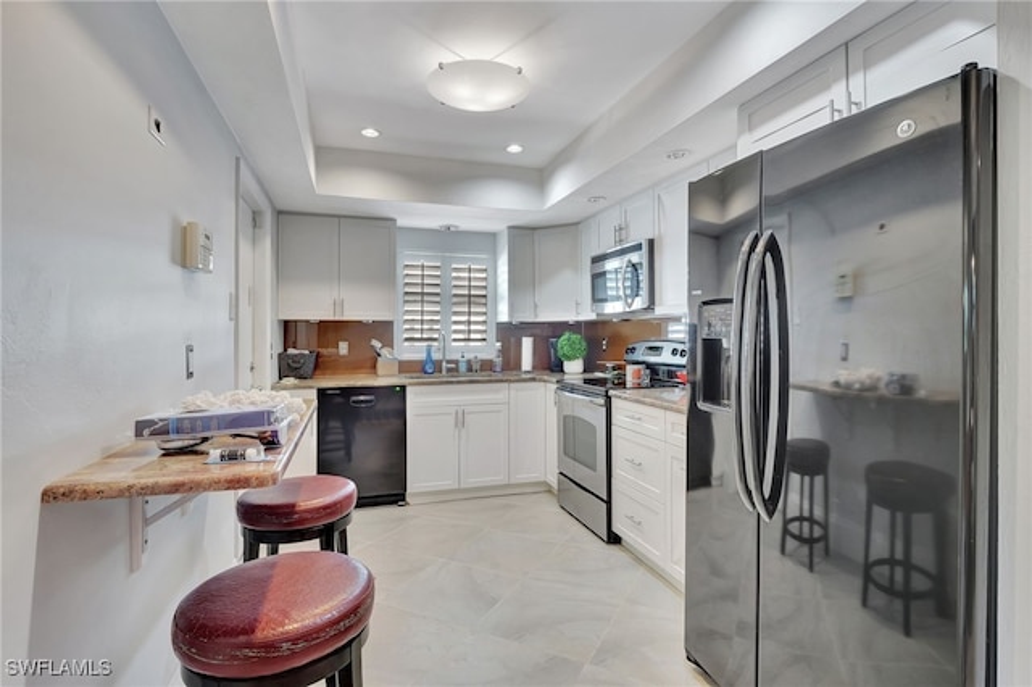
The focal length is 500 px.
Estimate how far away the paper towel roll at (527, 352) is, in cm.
457.0
